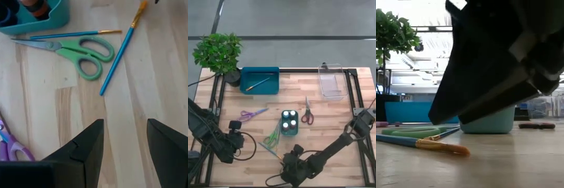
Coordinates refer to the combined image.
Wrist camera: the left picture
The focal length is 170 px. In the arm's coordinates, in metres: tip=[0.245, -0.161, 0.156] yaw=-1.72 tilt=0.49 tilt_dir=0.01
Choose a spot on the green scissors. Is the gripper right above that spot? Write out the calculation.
Green scissors: at (79, 52)
Where the gripper would land: (126, 121)
Offset right in the image: about -0.081 m
Offset up in the image: about 0.121 m
Image right, in the arm's axes = (cos(yaw), sin(yaw)) = (cos(-1.72), sin(-1.72)) = (-0.149, -0.989)
Image up, in the arm's axes = (-sin(yaw), cos(yaw)) = (0.989, -0.149)
Move = offset right * image right + offset up * image up = -0.081 * (-0.149, -0.989) + 0.121 * (0.989, -0.149) = (0.132, 0.062) m
Target = tip + move = (0.245, -0.161) + (0.132, 0.062) = (0.377, -0.099) m
Distance to move = sqrt(0.132^2 + 0.062^2) = 0.146 m
Lined up (within 0.02 m)? 0.146 >= 0.02, so no
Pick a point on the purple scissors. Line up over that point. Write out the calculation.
Purple scissors: at (3, 132)
Where the gripper would land: (126, 121)
Offset right in the image: about -0.210 m
Offset up in the image: about -0.019 m
Image right, in the arm's axes = (cos(yaw), sin(yaw)) = (cos(-1.72), sin(-1.72)) = (-0.149, -0.989)
Image up, in the arm's axes = (-sin(yaw), cos(yaw)) = (0.989, -0.149)
Move = offset right * image right + offset up * image up = -0.210 * (-0.149, -0.989) + (-0.019) * (0.989, -0.149) = (0.012, 0.211) m
Target = tip + move = (0.245, -0.161) + (0.012, 0.211) = (0.257, 0.050) m
Distance to move = sqrt(0.012^2 + 0.211^2) = 0.211 m
Already lined up (within 0.02 m)? 0.211 >= 0.02, so no
